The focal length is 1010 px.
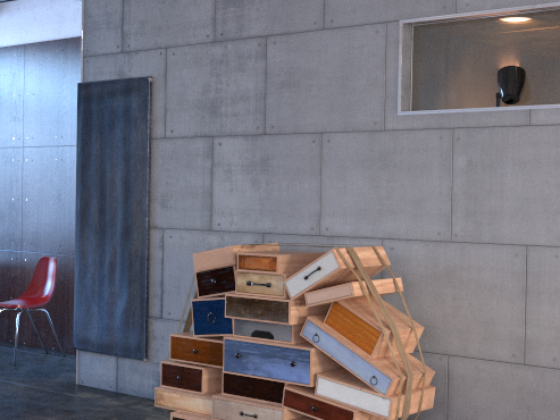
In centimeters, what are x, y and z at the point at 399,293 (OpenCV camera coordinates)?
(71, 50, 597)

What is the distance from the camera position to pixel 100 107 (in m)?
8.16

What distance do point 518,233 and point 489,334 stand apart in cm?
63

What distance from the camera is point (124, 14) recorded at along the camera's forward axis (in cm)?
804

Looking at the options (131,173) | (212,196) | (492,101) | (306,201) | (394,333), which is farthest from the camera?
(131,173)

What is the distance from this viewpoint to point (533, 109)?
230 inches

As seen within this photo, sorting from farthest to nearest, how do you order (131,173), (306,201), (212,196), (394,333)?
(131,173)
(212,196)
(306,201)
(394,333)

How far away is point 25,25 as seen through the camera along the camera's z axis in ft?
34.6

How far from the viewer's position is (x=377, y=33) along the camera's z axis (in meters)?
6.51

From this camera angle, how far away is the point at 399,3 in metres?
6.41

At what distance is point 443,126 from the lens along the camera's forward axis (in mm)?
6203

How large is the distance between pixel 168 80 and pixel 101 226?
53.0 inches

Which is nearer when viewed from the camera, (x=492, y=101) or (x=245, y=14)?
(x=492, y=101)

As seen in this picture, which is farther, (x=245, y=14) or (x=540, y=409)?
(x=245, y=14)

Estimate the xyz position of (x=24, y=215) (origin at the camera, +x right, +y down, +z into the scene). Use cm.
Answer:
(-267, 5, 1049)

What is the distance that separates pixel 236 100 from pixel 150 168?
101 centimetres

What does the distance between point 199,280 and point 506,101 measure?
2.25m

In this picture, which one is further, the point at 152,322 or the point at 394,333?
the point at 152,322

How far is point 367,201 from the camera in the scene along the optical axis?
656 centimetres

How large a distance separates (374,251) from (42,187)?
17.1 ft

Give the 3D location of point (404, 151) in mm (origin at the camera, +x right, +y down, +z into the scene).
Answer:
(791, -370, 6378)

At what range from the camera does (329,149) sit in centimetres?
675

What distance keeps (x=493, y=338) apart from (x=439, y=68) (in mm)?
1718
